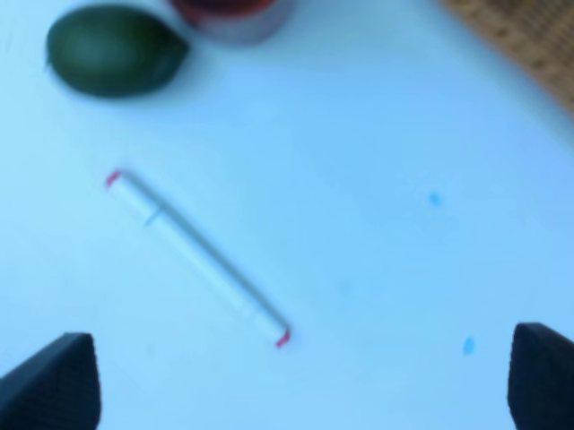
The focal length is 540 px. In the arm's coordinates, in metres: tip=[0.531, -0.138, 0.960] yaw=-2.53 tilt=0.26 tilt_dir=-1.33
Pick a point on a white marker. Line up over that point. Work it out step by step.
White marker: at (198, 258)
Where the gripper would land: (258, 214)
Gap right in the picture ≈ -0.038 m
Gap up in the picture ≈ -0.027 m
Picture right, in the arm's axes = (cos(yaw), sin(yaw)) = (cos(-2.53), sin(-2.53)) = (-0.819, -0.574)
Picture up, in the arm's axes = (-sin(yaw), cos(yaw)) = (0.574, -0.819)
Move = gap right × picture right + gap up × picture up = -0.038 × (-0.819, -0.574) + (-0.027) × (0.574, -0.819) = (0.016, 0.044) m
New position = tip + move = (0.531, -0.138) + (0.016, 0.044) = (0.547, -0.094) m
Length of the move = √(0.016² + 0.044²) = 0.047 m
Lined up before the move (within 0.02 m)? 0.047 ≥ 0.02, so no
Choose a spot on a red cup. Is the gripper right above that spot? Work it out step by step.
Red cup: at (229, 13)
Where the gripper would land: (258, 214)
Gap right in the picture ≈ -0.015 m
Gap up in the picture ≈ 0.109 m
Picture right, in the arm's axes = (cos(yaw), sin(yaw)) = (cos(-2.53), sin(-2.53)) = (-0.819, -0.574)
Picture up, in the arm's axes = (-sin(yaw), cos(yaw)) = (0.574, -0.819)
Move = gap right × picture right + gap up × picture up = -0.015 × (-0.819, -0.574) + 0.109 × (0.574, -0.819) = (0.075, -0.081) m
New position = tip + move = (0.531, -0.138) + (0.075, -0.081) = (0.606, -0.219) m
Length of the move = √(0.075² + (-0.081)²) = 0.110 m
Lined up (within 0.02 m)? 0.110 ≥ 0.02, so no
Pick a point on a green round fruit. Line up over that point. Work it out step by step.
Green round fruit: at (117, 50)
Where the gripper would land: (258, 214)
Gap right in the picture ≈ -0.074 m
Gap up in the picture ≈ 0.095 m
Picture right, in the arm's axes = (cos(yaw), sin(yaw)) = (cos(-2.53), sin(-2.53)) = (-0.819, -0.574)
Picture up, in the arm's axes = (-sin(yaw), cos(yaw)) = (0.574, -0.819)
Move = gap right × picture right + gap up × picture up = -0.074 × (-0.819, -0.574) + 0.095 × (0.574, -0.819) = (0.115, -0.035) m
New position = tip + move = (0.531, -0.138) + (0.115, -0.035) = (0.646, -0.173) m
Length of the move = √(0.115² + (-0.035)²) = 0.120 m
Lined up before the move (within 0.02 m)? 0.120 ≥ 0.02, so no
